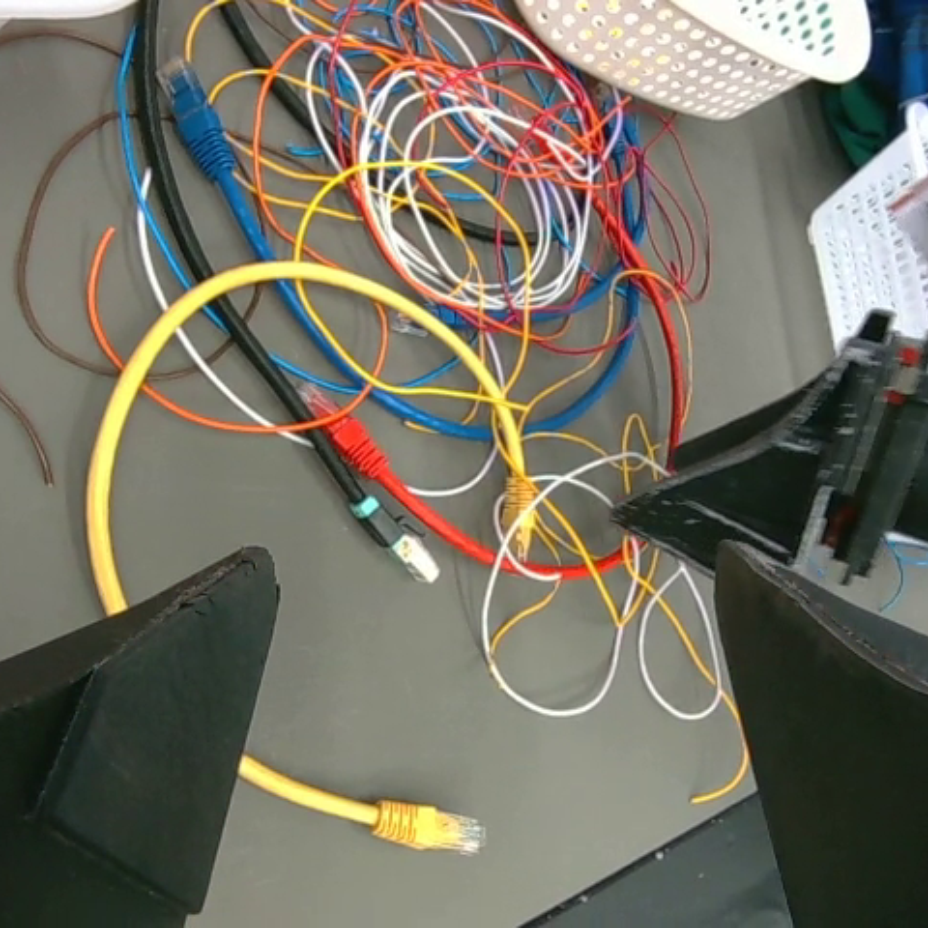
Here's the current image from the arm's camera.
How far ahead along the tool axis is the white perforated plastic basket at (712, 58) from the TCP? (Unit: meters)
0.350
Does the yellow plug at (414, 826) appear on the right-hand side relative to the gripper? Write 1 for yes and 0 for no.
0
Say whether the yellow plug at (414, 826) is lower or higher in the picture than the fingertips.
lower
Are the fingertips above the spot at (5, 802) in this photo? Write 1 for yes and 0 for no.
1
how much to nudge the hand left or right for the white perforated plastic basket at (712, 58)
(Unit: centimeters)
right by 11.8
